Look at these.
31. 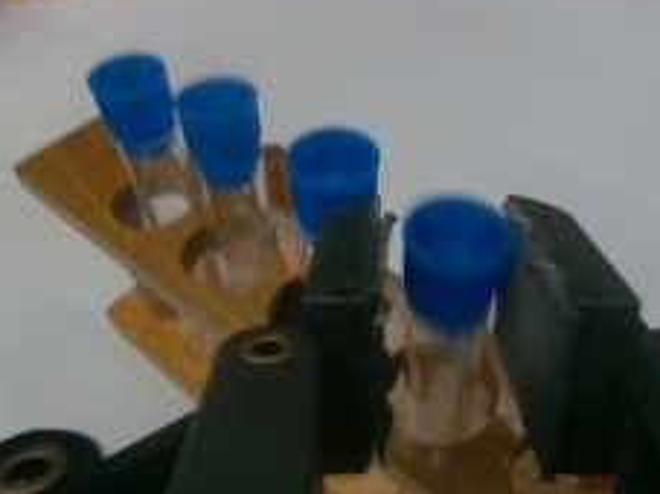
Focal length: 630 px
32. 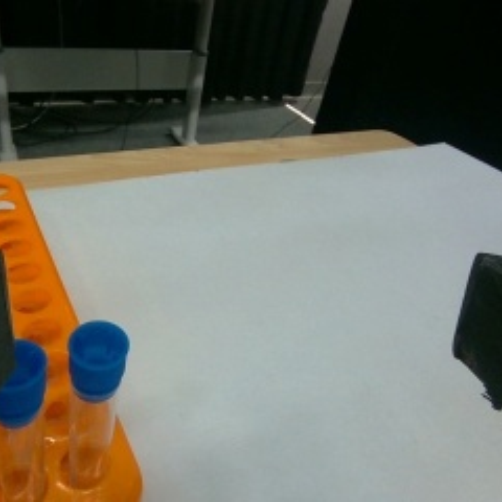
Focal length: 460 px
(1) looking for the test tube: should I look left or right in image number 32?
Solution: left
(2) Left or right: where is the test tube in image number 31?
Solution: left
